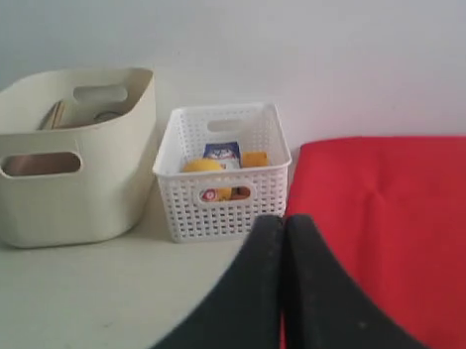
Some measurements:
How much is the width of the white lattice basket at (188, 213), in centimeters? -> About 13.3 cm.
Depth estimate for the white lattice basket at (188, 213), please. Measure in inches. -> 20.2 in or so.
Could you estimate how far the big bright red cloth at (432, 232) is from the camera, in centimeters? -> The depth is 52.7 cm.
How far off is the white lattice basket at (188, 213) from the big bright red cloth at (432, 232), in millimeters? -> 261 mm
